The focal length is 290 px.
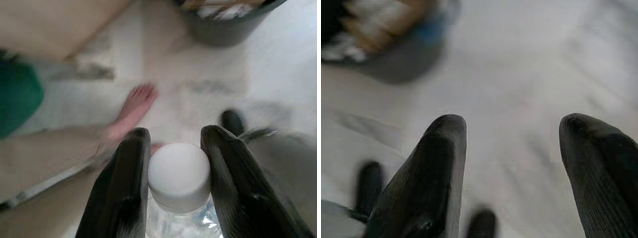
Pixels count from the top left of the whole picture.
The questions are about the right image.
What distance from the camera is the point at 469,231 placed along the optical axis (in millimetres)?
605

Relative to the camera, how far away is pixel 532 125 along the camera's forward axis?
25.09 inches

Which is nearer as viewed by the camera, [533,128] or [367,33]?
[367,33]

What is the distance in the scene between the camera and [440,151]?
2.68 inches

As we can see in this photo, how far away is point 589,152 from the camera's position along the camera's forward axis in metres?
0.076

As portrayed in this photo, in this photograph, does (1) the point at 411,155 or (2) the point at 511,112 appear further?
(2) the point at 511,112

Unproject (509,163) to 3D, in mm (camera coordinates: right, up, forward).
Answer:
(62, -94, 633)

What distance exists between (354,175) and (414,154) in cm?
65.6

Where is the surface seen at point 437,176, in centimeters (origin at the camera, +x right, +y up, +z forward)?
(-0.9, -1.2, 6.2)

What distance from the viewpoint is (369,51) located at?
0.438 metres

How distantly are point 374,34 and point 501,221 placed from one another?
44.3cm

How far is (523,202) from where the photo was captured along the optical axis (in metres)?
0.624

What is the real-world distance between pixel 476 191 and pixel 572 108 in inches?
10.76

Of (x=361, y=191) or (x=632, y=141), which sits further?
(x=361, y=191)

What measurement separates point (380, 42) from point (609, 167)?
0.449 m

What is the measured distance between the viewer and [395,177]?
0.217 feet

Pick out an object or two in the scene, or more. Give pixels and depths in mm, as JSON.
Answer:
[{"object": "bin", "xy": [355, 1], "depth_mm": 533}]

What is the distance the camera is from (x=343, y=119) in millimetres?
692
